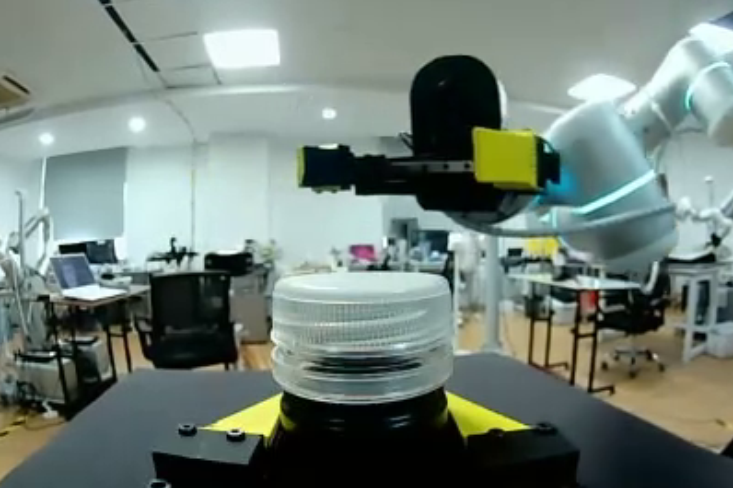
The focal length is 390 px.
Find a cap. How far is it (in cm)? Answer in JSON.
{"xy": [365, 336], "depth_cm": 8.3}
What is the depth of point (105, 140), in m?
3.95
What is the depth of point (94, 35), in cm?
201.4
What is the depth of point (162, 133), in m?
4.04
